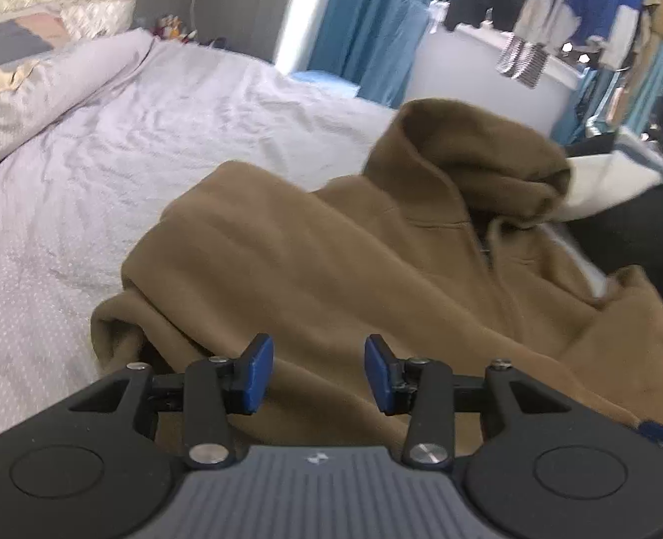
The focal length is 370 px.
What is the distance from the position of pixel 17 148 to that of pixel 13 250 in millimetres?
215

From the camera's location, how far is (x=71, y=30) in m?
0.667

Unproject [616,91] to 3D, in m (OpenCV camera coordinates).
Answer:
(1.294, -0.777, 1.164)

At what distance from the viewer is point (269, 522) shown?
4.7 centimetres

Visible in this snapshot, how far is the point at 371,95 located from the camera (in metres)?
1.549

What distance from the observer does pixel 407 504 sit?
0.050m

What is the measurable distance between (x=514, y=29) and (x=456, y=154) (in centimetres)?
137.0

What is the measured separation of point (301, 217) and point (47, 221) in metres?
0.245

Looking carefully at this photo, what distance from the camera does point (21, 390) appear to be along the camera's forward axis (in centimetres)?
16.2

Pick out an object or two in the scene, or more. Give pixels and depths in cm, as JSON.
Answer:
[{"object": "rolled duvet", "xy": [22, 108], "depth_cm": 31.7}, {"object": "bed sheet", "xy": [72, 193], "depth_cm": 31.8}, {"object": "brown zip-up hoodie", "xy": [370, 263], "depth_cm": 27.4}]

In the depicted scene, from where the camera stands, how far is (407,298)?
0.886 ft

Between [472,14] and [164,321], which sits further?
[472,14]

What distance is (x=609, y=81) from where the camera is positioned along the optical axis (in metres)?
1.167

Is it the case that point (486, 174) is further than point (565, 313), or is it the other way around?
point (486, 174)

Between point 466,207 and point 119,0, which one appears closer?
point 466,207

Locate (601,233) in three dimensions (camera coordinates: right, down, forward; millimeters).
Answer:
(456, -57, 510)

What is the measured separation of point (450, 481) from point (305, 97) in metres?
0.785

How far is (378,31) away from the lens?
188.5cm
